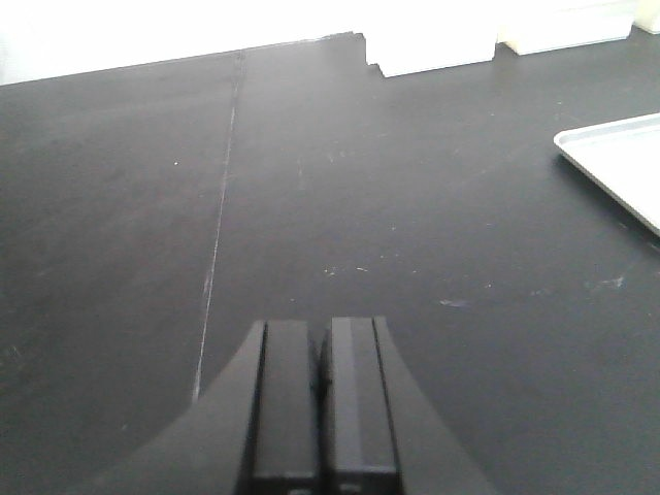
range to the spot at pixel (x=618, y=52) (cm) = 56.0
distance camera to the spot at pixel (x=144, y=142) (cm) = 53.8
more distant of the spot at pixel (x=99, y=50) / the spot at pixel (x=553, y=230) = spot at pixel (x=99, y=50)
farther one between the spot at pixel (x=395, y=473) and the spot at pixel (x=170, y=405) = spot at pixel (x=170, y=405)
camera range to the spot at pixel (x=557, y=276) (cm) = 30.4
